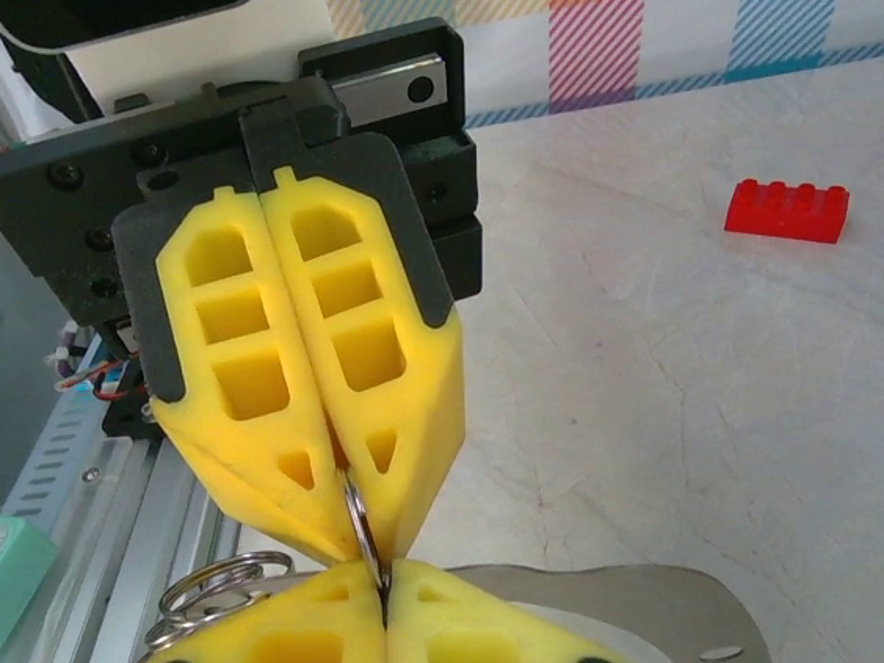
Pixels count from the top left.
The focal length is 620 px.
The off-center distance of the red block located at (809, 213) from the gripper centerline is 10.5 in right.
Along the tool axis, the red block located at (809, 213) sits beyond the tool tip by 12.4 in.
